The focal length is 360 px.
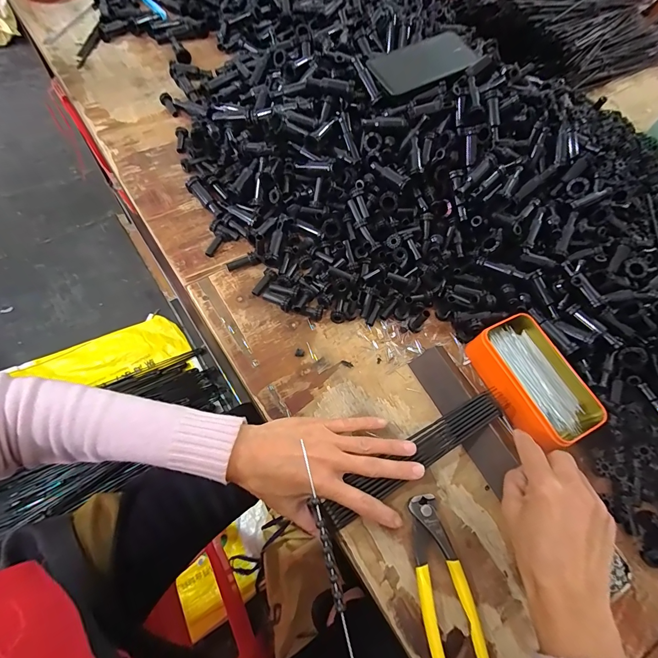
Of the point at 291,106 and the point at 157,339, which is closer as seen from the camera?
the point at 291,106

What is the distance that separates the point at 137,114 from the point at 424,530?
684 millimetres

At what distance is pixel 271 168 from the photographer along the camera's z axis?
1.557 feet

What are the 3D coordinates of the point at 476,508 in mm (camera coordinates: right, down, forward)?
(152, 185, 372)

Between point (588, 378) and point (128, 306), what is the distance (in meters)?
1.238

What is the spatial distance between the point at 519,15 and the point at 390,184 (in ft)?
1.518

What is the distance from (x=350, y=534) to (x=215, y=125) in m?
0.559

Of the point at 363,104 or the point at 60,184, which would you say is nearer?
the point at 363,104

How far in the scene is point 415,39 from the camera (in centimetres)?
52.5

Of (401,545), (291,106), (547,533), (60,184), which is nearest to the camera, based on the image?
(547,533)

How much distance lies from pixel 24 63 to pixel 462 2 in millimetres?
1888

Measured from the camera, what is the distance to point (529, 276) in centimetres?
43.4

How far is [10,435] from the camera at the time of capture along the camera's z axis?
1.029ft

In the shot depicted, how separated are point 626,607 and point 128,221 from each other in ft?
5.183

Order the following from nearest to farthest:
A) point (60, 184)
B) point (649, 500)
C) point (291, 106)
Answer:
point (649, 500)
point (291, 106)
point (60, 184)

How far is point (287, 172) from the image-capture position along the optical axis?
0.487 m

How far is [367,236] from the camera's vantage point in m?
0.465

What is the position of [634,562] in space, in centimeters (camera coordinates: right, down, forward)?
(30.9, 23.6, 36.4)

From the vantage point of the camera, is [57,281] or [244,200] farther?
[57,281]

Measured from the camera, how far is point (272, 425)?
0.367 m

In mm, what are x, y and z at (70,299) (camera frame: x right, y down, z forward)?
(-834, -95, 1162)

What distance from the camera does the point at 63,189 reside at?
52.08 inches

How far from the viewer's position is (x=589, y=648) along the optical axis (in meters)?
0.242
